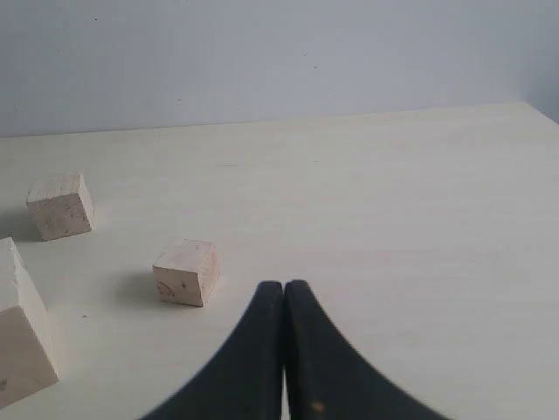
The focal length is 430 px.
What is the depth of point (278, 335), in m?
0.091
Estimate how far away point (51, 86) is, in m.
0.641
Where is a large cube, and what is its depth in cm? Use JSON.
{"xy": [28, 367], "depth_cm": 29.4}
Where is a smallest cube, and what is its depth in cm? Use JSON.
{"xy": [185, 270], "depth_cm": 34.5}
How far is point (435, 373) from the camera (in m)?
0.302
